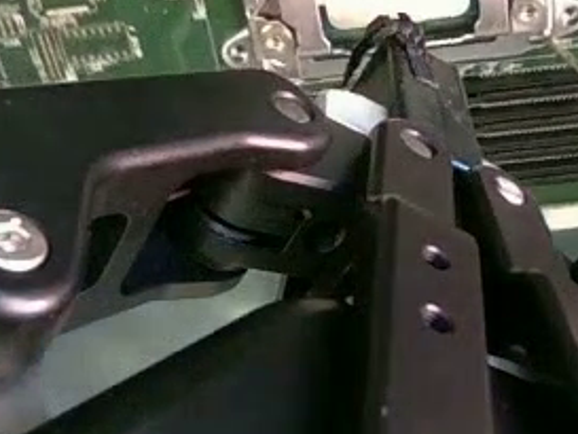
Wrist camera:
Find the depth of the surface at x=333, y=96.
13.4 cm

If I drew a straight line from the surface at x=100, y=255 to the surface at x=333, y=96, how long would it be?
5.0 cm

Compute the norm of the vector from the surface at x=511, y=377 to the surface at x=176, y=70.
17.3 cm

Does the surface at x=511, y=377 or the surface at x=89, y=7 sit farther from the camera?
the surface at x=89, y=7

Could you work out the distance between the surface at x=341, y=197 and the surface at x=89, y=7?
14.9 cm

